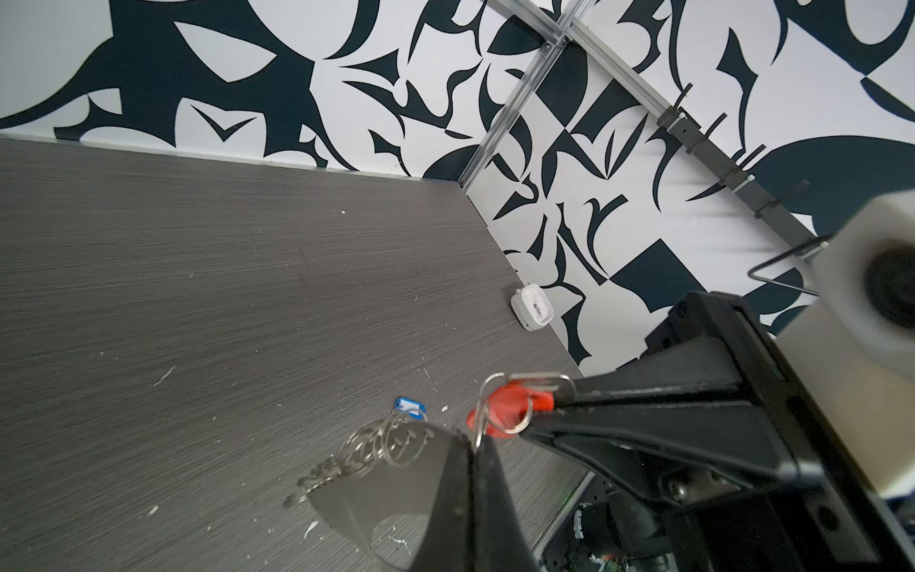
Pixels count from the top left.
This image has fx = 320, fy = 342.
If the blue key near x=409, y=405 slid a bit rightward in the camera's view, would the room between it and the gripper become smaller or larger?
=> smaller
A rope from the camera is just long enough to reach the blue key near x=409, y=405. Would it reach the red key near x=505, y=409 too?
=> yes
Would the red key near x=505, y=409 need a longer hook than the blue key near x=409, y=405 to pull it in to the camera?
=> no
